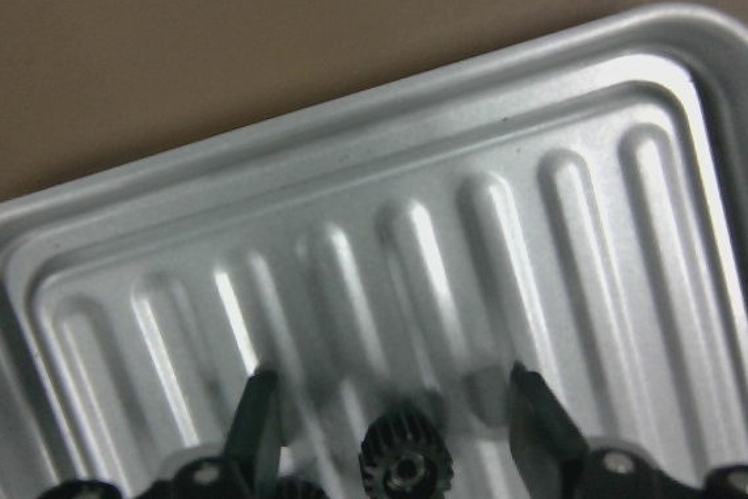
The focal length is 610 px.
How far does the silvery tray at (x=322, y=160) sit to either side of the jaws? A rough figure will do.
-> left 2 cm
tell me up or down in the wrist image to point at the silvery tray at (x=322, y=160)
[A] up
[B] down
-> A
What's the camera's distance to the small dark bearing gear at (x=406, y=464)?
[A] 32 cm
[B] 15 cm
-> B
